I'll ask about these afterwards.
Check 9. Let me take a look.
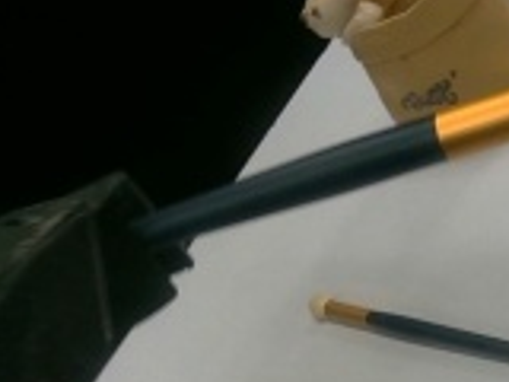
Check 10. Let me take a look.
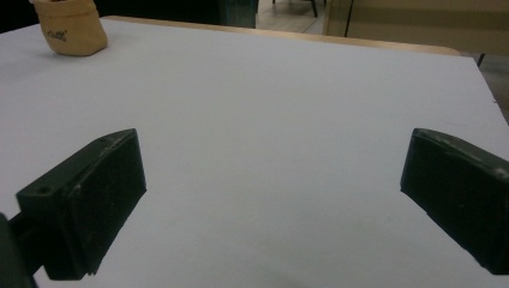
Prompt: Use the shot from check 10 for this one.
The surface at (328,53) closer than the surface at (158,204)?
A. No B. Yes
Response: A

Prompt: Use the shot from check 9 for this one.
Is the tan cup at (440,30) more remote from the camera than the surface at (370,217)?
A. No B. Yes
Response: A

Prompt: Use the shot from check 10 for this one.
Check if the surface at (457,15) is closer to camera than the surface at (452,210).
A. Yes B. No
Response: B

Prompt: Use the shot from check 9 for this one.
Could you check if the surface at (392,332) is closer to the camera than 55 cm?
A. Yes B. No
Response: A

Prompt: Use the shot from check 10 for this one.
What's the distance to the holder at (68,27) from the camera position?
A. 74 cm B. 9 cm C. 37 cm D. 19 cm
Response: C

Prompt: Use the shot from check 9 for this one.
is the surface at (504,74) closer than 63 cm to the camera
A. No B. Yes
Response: B

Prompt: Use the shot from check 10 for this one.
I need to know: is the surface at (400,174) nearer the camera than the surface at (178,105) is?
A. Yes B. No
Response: A

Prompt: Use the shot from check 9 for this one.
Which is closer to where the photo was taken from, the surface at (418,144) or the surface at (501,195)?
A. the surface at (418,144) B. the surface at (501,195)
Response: A

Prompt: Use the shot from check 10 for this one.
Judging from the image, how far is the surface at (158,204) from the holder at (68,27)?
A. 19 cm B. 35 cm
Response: B

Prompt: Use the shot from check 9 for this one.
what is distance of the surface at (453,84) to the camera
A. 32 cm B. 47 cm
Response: A

